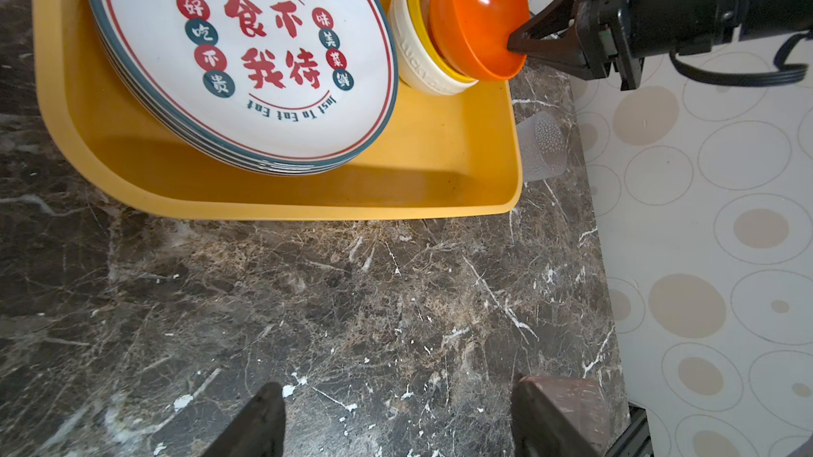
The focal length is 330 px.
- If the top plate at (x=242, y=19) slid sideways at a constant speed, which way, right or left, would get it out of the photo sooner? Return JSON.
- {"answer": "left"}
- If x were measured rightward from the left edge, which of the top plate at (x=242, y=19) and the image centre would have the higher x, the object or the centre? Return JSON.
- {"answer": "the centre"}
